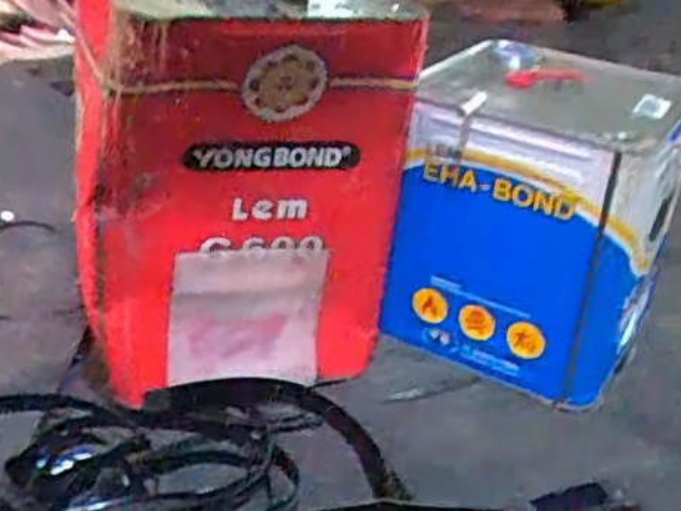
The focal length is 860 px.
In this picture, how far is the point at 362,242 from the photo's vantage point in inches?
30.12

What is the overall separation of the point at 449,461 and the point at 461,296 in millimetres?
151

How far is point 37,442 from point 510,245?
1.409ft

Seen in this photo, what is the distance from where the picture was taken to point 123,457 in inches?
27.84

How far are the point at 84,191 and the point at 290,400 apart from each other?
24.9cm

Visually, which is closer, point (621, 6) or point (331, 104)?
point (331, 104)

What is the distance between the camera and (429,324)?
825 millimetres

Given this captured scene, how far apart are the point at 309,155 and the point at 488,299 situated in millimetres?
224

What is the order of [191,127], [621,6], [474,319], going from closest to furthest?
[191,127], [474,319], [621,6]

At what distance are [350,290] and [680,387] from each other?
1.092 feet

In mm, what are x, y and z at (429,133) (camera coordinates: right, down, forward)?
(75, -104, 727)

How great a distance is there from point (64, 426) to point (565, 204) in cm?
45.4

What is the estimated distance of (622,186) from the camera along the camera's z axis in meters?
0.66

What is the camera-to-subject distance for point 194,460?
70.8 centimetres

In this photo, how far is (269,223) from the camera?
0.72 metres

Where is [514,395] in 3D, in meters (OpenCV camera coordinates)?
(0.160, 0.128, 0.781)

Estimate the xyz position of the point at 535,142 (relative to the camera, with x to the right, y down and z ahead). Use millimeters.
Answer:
(158, -91, 689)

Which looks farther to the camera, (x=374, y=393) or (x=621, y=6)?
(x=621, y=6)

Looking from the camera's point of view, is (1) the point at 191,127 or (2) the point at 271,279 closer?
(1) the point at 191,127

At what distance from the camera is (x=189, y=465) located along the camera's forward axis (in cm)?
70.3

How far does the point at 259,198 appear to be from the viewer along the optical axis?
70.2cm

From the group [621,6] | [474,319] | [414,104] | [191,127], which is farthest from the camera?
[621,6]

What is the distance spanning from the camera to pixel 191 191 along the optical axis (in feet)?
2.24
